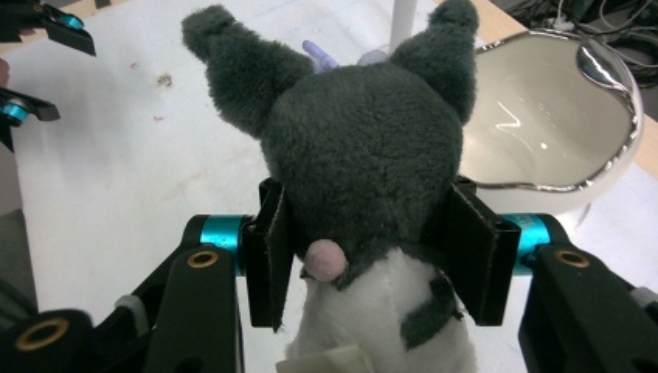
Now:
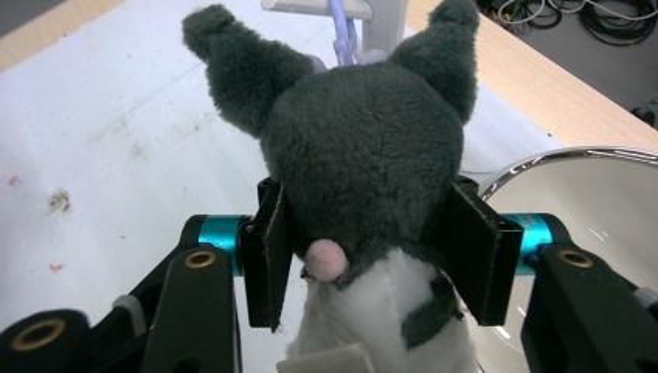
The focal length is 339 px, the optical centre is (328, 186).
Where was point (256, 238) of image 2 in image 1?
on the gripper
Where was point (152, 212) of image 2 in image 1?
hidden
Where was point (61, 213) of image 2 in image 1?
[165, 88]
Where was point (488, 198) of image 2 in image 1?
hidden
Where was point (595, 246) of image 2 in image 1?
[538, 122]
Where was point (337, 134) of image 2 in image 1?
moved
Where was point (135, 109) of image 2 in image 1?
hidden
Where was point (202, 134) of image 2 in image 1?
hidden
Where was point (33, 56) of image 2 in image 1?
out of view
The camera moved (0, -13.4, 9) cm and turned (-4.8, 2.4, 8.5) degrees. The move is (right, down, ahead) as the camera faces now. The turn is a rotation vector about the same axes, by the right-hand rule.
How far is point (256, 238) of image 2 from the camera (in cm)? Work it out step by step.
In image 1: it moves with the camera, so can't triangulate
Depth ≈ 7.2 cm
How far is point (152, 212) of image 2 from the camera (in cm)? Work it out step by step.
In image 1: hidden, so can't triangulate
Depth ≈ 26.5 cm
